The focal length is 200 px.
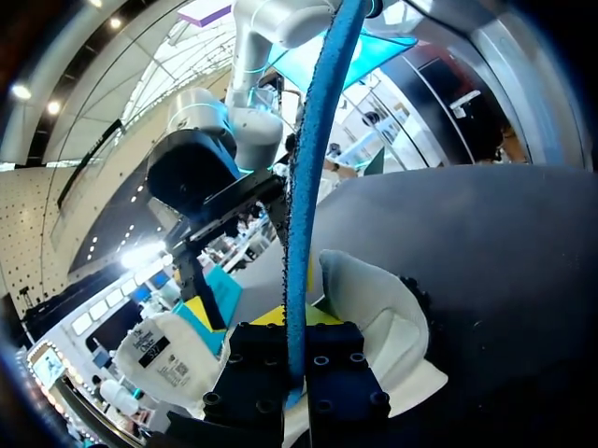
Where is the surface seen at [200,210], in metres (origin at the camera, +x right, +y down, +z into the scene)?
(-0.092, -0.017, 0.171)

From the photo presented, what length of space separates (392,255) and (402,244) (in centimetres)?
2.2

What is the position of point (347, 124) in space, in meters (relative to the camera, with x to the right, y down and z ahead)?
(1.096, -2.285, 3.815)

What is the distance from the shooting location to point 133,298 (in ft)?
13.45

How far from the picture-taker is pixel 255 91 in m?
0.51

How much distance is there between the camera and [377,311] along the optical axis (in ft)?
0.31

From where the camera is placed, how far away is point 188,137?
0.401 feet

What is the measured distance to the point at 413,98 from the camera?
3.958 feet

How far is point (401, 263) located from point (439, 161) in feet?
6.27

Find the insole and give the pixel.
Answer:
(301, 215)

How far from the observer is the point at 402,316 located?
0.09 meters

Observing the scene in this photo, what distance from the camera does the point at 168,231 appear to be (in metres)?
5.55

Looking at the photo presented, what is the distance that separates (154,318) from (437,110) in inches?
81.04

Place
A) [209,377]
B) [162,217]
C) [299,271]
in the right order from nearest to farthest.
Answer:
[299,271], [209,377], [162,217]

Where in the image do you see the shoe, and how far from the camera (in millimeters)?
[378,322], 90 millimeters

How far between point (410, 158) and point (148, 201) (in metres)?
6.78

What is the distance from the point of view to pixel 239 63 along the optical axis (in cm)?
37.4

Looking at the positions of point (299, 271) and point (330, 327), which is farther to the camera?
point (330, 327)

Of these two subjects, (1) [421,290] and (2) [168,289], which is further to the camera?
(2) [168,289]
